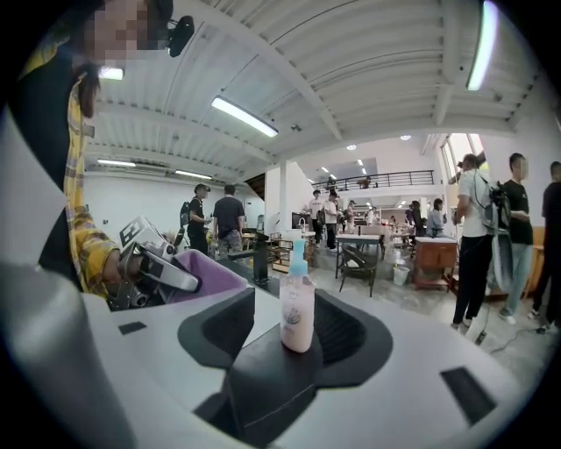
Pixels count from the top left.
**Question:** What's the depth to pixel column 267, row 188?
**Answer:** 4.05m

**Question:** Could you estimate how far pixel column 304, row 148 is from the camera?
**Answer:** 2.85m

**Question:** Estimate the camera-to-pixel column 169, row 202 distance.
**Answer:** 3.76m

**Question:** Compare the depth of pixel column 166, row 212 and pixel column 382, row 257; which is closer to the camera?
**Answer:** pixel column 382, row 257

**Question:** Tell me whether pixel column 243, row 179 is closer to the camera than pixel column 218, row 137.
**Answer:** no

